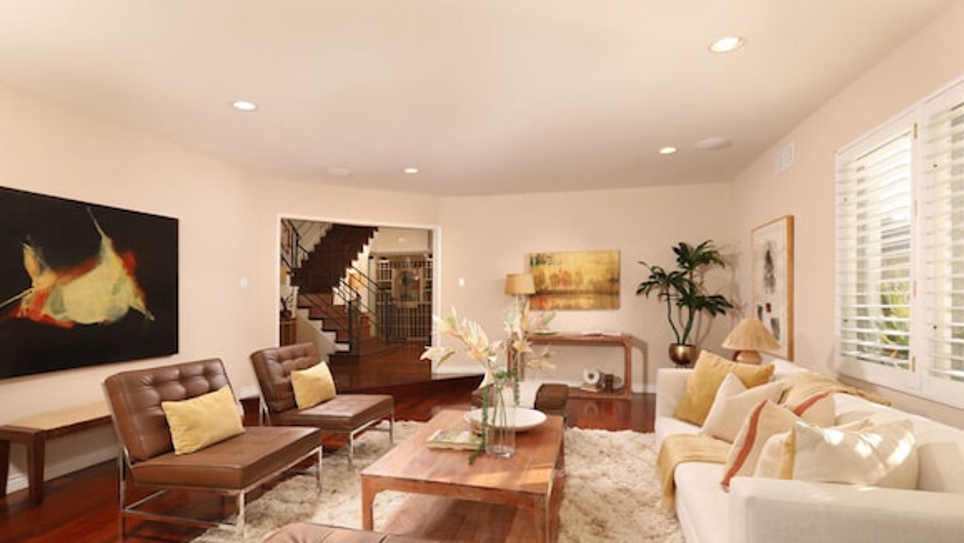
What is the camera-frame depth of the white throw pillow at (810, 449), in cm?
158.6
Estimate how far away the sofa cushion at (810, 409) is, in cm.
209.0
